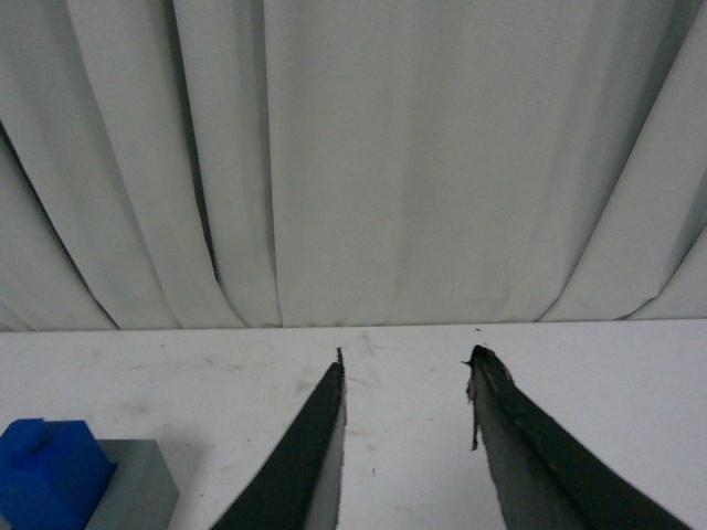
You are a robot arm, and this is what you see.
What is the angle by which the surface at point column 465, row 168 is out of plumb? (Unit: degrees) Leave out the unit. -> 5
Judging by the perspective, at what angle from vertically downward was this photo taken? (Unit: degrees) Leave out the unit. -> 56
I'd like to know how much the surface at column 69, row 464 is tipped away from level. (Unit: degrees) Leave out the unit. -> 87
